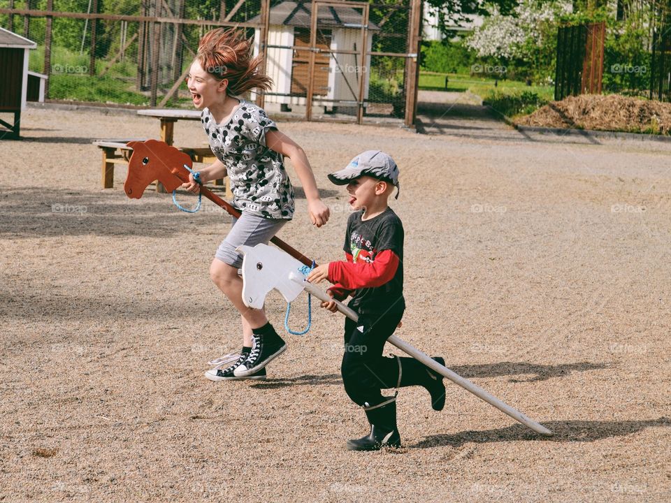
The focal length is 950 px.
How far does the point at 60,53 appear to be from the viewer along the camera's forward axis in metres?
24.2

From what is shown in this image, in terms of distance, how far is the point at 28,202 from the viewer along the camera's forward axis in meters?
10.1

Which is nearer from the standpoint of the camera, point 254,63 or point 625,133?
point 254,63

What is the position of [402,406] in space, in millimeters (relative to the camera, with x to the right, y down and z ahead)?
(326, 760, 4637)

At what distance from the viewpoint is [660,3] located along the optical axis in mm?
28234

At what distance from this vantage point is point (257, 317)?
4848 mm

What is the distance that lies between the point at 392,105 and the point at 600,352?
18497mm

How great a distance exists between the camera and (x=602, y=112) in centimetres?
2194

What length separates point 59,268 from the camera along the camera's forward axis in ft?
23.7

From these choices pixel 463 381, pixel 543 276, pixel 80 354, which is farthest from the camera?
pixel 543 276

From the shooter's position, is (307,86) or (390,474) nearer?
(390,474)

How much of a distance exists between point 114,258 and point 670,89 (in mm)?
18491

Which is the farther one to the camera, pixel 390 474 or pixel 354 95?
pixel 354 95

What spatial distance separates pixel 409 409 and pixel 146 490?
1.54 m

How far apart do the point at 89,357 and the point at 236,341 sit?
87 centimetres

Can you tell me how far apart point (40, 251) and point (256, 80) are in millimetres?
3746

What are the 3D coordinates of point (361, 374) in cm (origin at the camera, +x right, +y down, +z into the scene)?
(11, 52, 400)

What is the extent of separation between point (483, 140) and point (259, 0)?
242 inches

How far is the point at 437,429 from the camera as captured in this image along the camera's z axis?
432cm

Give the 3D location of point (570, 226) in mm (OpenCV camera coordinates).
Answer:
(2548, -270, 10312)

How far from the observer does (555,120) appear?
22406 millimetres

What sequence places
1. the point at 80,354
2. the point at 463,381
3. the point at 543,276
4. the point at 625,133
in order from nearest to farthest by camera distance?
the point at 463,381 → the point at 80,354 → the point at 543,276 → the point at 625,133

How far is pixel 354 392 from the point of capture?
401 centimetres
